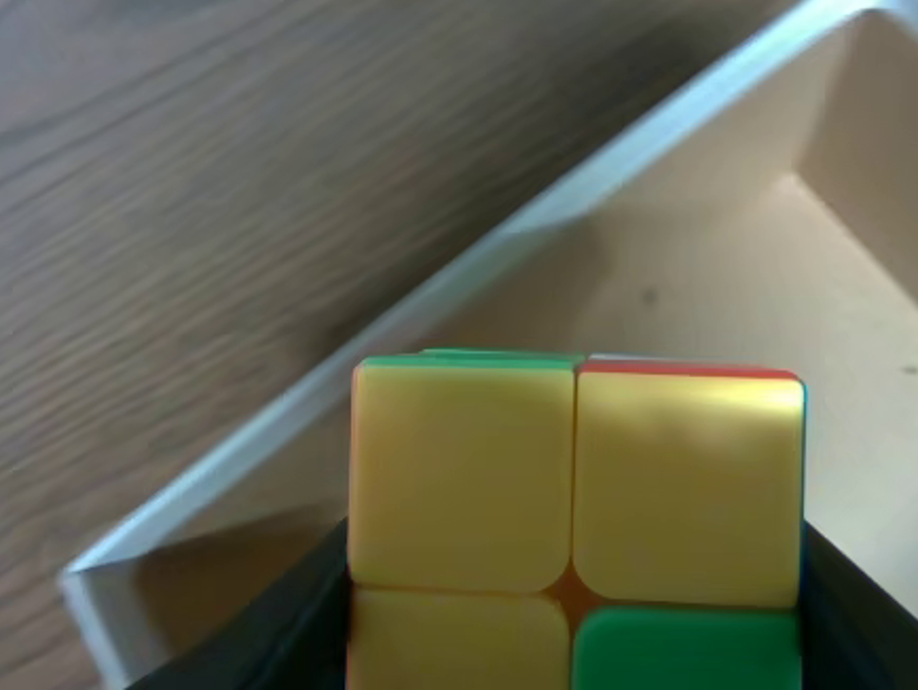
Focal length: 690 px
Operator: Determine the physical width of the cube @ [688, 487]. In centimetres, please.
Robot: 2.4 centimetres
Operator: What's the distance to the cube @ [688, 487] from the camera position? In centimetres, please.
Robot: 7.5 centimetres
